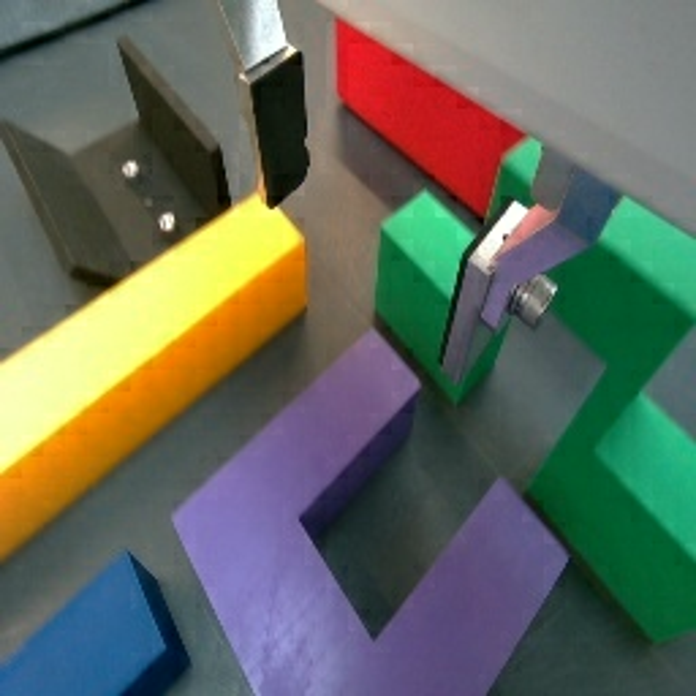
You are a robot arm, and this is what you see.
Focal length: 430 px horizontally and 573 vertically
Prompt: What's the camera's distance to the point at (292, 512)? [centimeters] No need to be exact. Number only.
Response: 15

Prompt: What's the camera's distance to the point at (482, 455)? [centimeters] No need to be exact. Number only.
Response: 19

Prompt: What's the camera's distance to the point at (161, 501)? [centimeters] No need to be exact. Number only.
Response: 18

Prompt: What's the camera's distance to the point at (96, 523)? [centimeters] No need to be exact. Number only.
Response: 18

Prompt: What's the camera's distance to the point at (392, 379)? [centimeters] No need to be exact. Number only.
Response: 18

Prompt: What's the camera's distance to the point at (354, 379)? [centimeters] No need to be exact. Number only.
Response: 18

